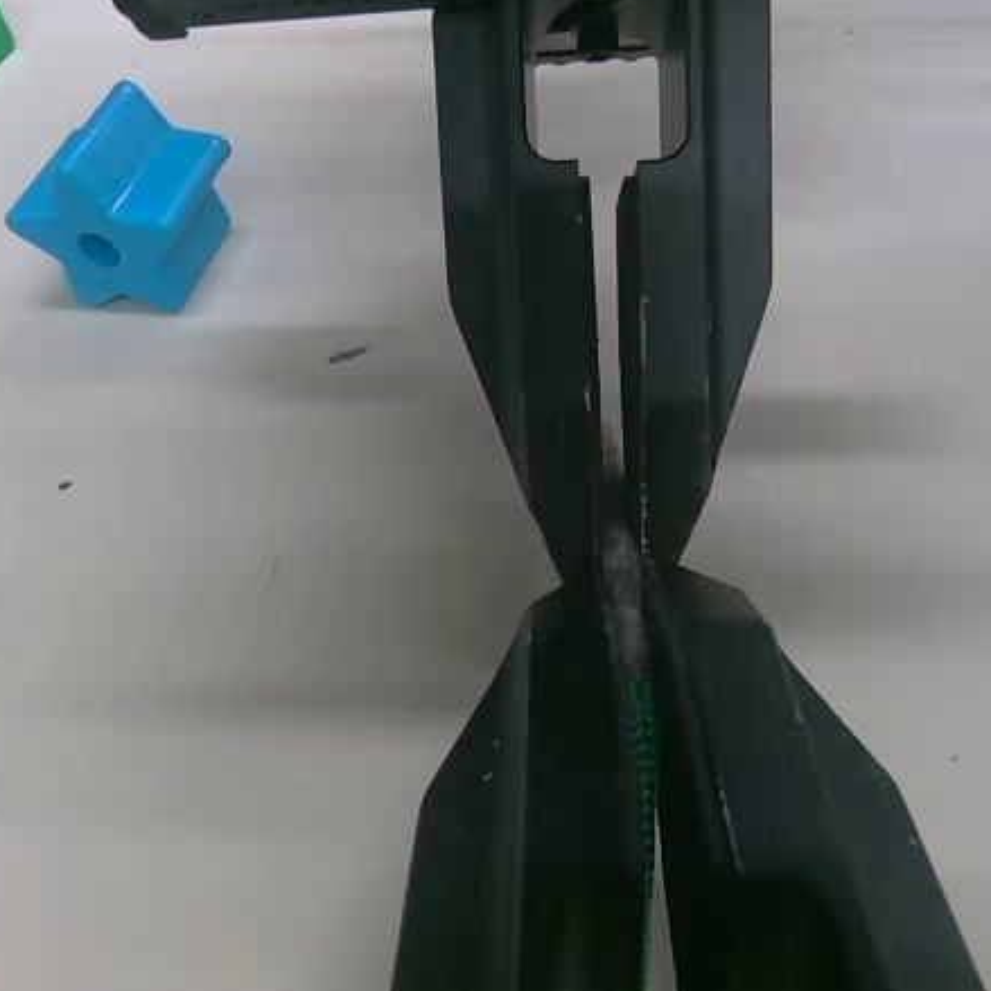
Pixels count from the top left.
**I'm curious how wide the blue block at pixel (127,208) is. (Unit: inches)**
1.2

**What distance is the blue block at pixel (127,208) from the camera at? (Unit: inches)**
6.0

